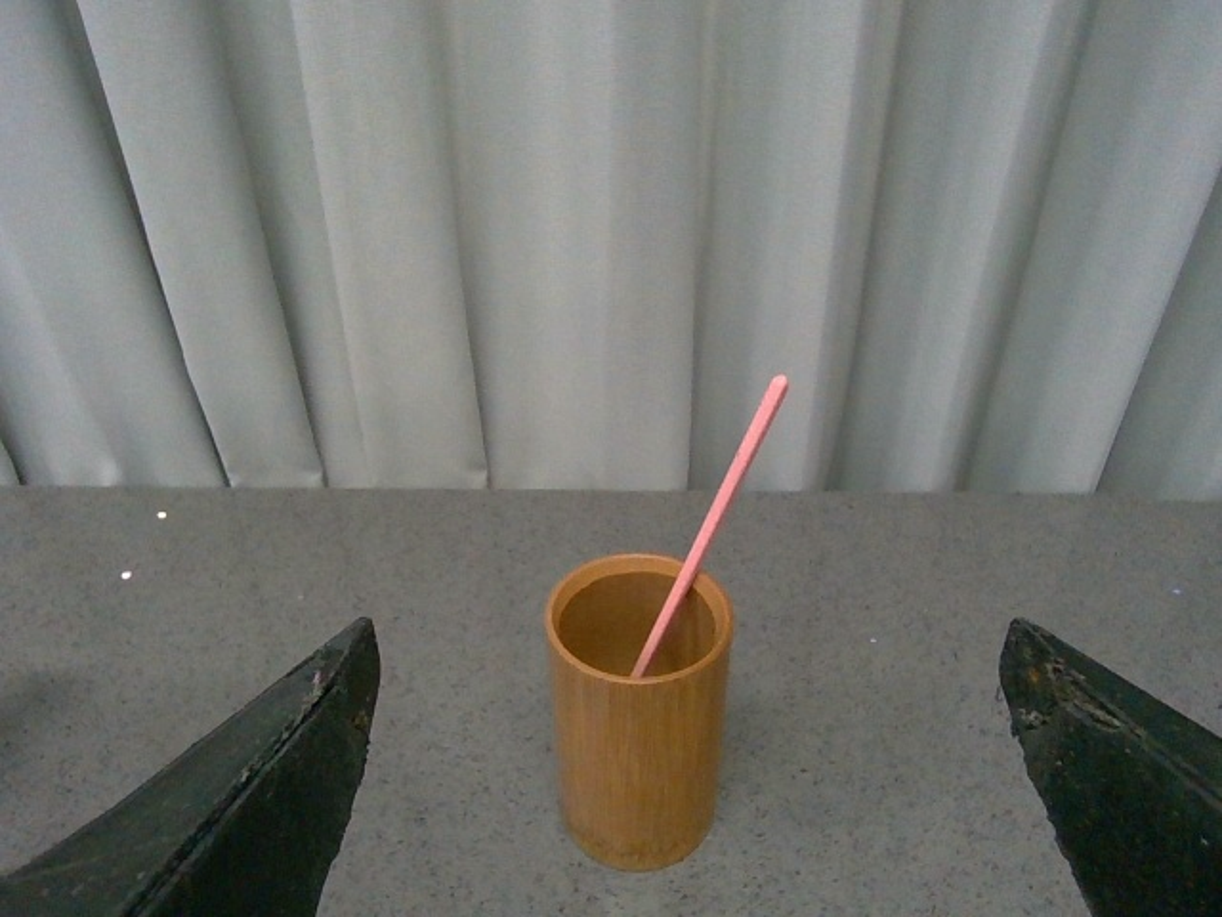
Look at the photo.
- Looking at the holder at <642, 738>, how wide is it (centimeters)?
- Around 7.2 cm across.
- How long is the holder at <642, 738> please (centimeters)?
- Around 14.7 cm long.
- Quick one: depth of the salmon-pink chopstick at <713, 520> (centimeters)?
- Roughly 33.6 cm.
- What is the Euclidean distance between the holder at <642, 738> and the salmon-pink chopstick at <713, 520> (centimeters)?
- Estimated: 9.6 cm.
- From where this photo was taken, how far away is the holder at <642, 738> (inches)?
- Close to 12.1 in.
